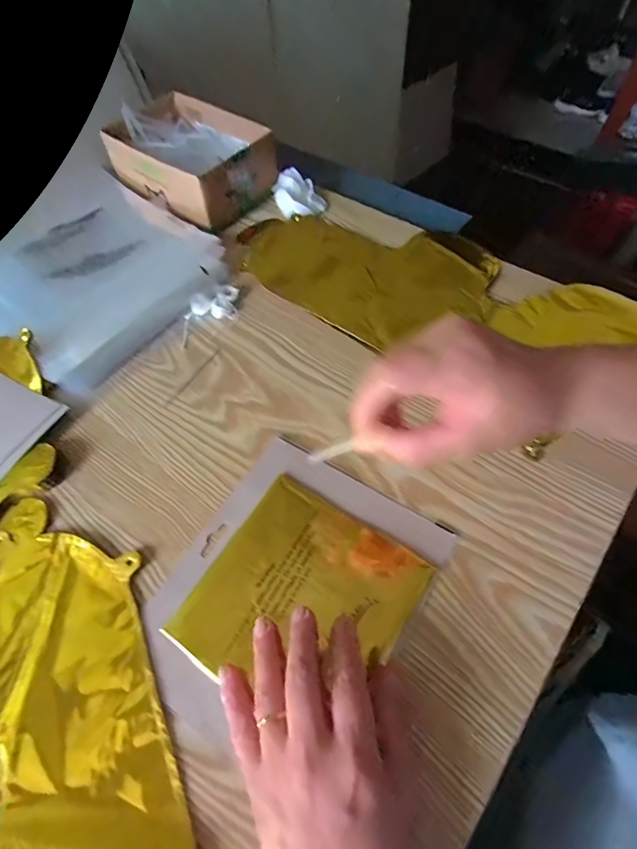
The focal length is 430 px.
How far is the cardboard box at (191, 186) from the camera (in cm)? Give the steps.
Edges: (111, 123), (264, 198)
Actual span ~ 21.4 cm
Span in the image = sqrt((264 - 111)**2 + (198 - 123)**2) = 170 px
Depth = focal length * actual span / span in the image = 430 * 21.4 / 170 = 54.1 cm
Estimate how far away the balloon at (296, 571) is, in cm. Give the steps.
Edges: (343, 510), (214, 678)
Actual span ~ 14.7 cm
Span in the image = sqrt((343 - 214)**2 + (678 - 510)**2) = 212 px
Depth = focal length * actual span / span in the image = 430 * 14.7 / 212 = 29.8 cm
